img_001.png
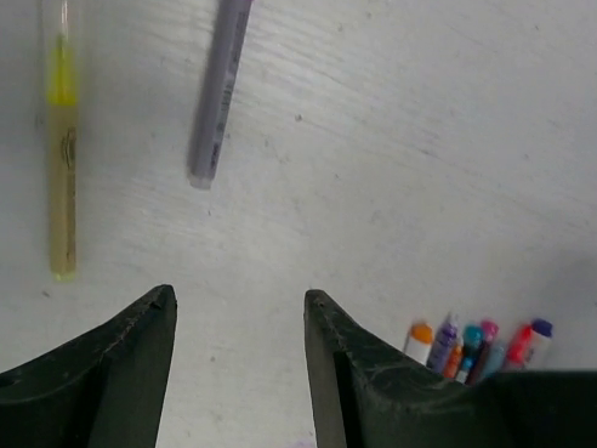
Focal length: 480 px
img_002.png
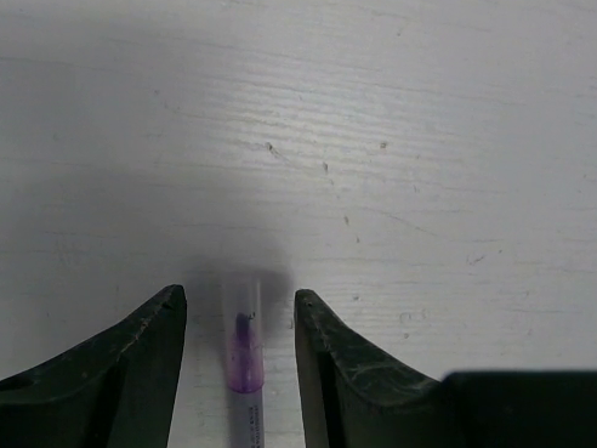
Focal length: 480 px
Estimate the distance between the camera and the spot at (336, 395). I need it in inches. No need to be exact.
Looks like 3 inches.

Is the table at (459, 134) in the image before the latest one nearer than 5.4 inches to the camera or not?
Nope

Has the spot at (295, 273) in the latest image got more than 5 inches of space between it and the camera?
Yep

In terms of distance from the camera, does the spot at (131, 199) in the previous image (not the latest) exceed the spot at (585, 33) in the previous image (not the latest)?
Nope

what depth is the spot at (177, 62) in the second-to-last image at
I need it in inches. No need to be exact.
Approximately 8 inches.

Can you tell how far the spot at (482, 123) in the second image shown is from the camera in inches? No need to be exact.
Around 6 inches.

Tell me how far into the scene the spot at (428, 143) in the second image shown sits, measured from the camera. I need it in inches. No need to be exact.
Roughly 6 inches.

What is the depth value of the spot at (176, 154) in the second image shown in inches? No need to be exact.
6 inches or so.

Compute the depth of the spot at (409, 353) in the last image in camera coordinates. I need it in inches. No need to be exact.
Close to 7 inches.

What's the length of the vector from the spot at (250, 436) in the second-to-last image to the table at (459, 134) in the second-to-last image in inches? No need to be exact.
They're about 8 inches apart.

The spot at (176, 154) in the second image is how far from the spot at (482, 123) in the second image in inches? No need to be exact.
About 4 inches apart.

